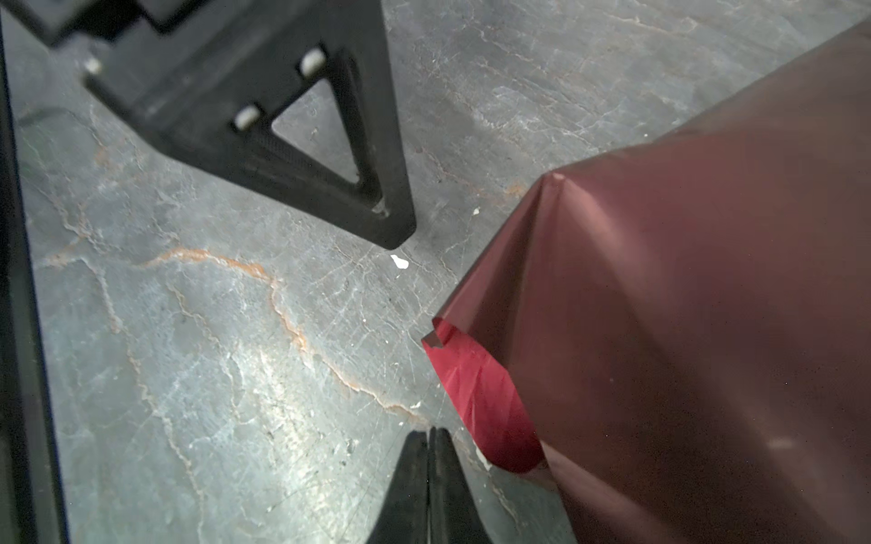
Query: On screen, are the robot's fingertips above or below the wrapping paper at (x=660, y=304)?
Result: The robot's fingertips appear below the wrapping paper at (x=660, y=304) in the picture.
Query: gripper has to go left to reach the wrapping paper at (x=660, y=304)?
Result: no
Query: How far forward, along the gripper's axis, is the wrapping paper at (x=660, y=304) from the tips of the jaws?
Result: The wrapping paper at (x=660, y=304) is 0.9 centimeters ahead.
